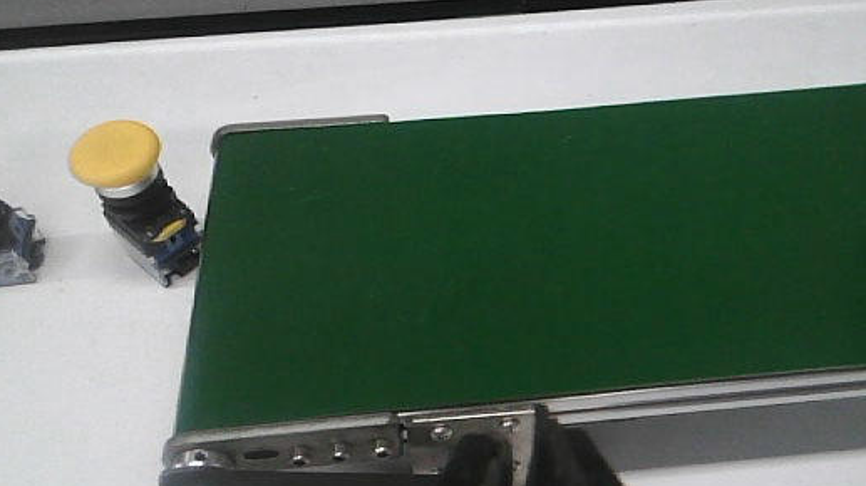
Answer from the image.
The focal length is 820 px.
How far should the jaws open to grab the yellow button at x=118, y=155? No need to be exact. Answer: 4 cm
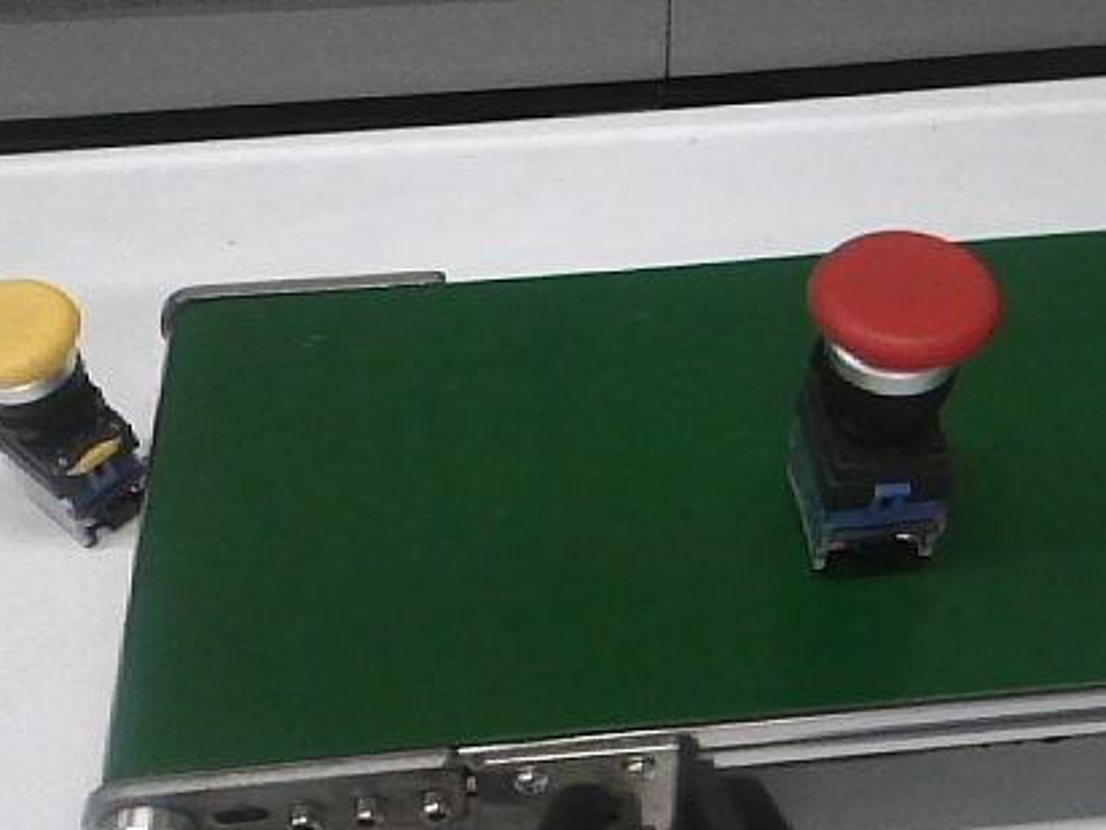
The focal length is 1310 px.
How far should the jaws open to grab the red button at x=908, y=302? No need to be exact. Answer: 4 cm
